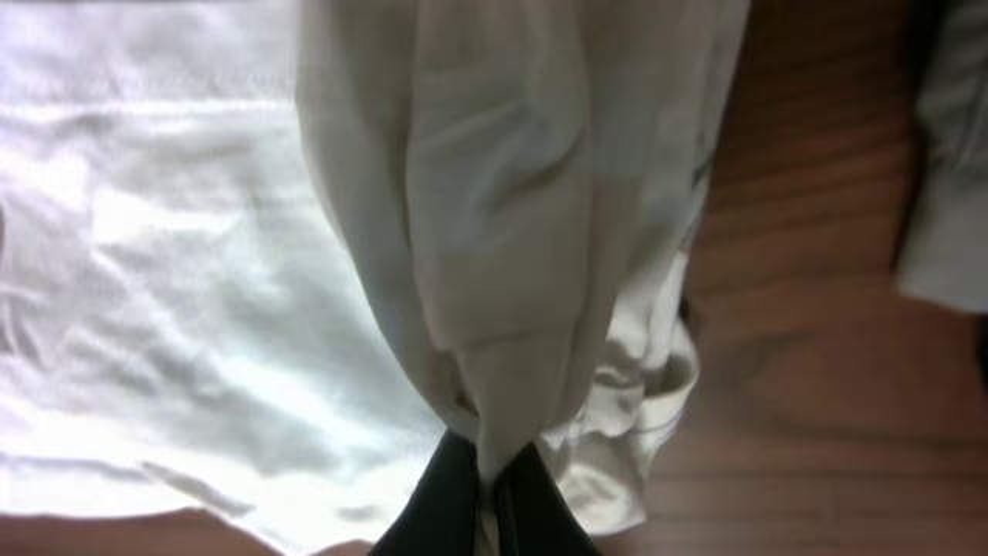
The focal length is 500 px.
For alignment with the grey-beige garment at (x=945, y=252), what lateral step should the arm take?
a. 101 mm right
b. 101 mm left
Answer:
a
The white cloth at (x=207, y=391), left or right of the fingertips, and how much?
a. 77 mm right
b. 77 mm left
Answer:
b
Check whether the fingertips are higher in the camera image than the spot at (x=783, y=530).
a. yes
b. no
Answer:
a
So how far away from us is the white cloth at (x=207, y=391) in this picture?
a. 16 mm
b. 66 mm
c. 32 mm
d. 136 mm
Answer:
d
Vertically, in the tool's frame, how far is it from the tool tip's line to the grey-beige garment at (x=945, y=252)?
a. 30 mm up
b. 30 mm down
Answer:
a
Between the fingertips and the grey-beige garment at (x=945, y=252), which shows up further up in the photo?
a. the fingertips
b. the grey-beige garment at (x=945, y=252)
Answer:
b
